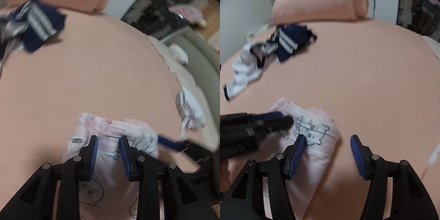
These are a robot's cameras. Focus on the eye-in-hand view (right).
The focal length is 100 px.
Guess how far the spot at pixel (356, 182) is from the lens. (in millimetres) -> ~122 millimetres
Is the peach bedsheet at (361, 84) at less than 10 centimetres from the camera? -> no
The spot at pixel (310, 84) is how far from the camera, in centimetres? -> ~22.6 centimetres
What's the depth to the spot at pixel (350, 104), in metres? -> ~0.190 metres
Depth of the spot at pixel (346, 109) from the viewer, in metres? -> ~0.186 metres
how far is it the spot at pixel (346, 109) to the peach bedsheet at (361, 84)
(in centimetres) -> ~7.1 centimetres
